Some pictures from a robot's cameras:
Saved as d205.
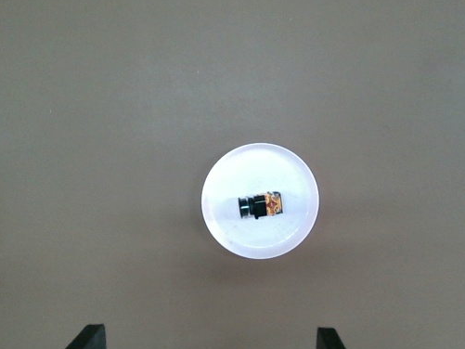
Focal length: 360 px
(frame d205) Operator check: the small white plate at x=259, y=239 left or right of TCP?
right

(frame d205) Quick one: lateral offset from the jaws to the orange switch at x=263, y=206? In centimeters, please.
right 5.3

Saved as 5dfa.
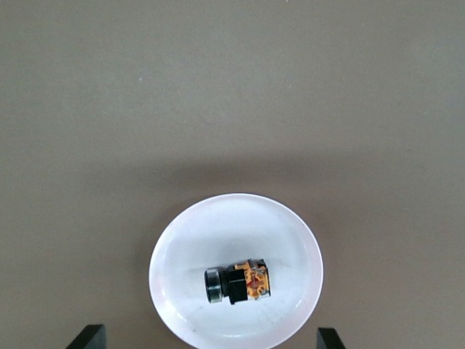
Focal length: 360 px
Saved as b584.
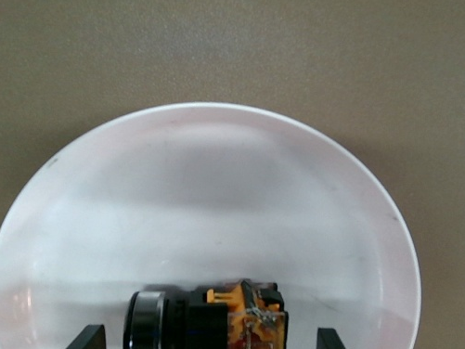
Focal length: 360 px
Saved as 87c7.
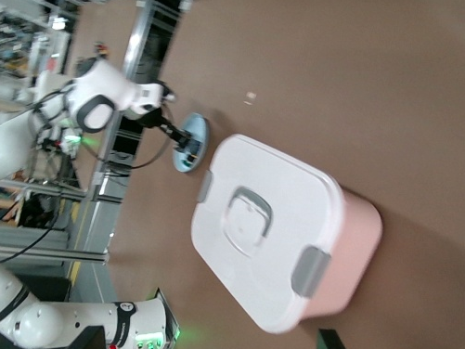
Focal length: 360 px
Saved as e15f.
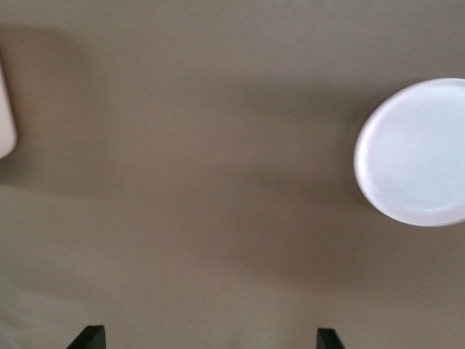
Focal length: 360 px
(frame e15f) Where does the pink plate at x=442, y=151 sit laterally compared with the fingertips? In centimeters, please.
right 26.6

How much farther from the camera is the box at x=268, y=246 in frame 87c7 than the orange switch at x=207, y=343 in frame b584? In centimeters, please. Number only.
38.7

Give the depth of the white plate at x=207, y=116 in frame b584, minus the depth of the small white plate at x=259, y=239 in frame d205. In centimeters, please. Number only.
-45.2

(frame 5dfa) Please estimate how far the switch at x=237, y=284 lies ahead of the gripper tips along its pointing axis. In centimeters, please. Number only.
19.9

